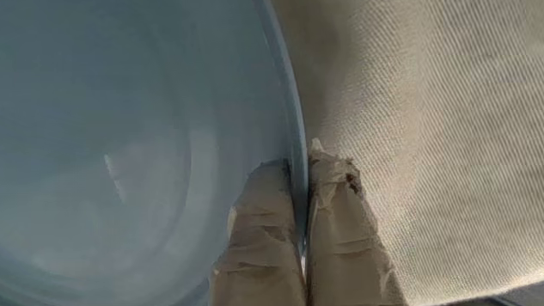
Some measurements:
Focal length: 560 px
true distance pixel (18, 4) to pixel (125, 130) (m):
0.047
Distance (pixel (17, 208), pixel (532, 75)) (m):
0.171
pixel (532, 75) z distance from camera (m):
0.132
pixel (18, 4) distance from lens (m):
0.161
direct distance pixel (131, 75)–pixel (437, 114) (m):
0.085
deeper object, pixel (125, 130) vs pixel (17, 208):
pixel (17, 208)
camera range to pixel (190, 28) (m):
0.139
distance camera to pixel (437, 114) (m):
0.143
